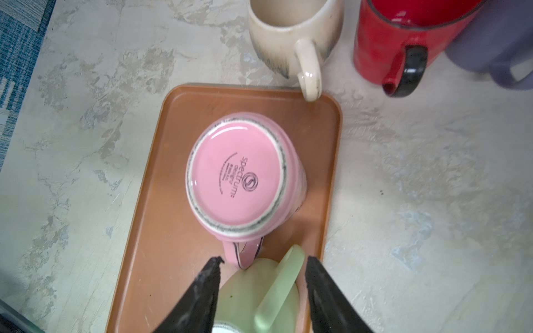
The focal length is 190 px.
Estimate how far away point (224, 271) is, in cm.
23.7
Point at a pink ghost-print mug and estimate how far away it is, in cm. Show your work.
Location: (245, 177)
Edge pixels: (203, 226), (283, 131)
Size in the image = √((283 − 203)² + (226 − 131)²) = 124 px
Physical size ≈ 8.1 cm
Depth = focal length × physical size / size in the image = 190 × 8.1 / 124 = 12.4 cm
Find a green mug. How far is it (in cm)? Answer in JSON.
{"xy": [258, 304], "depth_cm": 14.2}
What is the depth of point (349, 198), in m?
0.213
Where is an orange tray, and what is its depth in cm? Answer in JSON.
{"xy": [171, 246], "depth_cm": 26.5}
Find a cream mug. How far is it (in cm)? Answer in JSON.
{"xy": [295, 28], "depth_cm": 16.5}
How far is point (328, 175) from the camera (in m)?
0.219
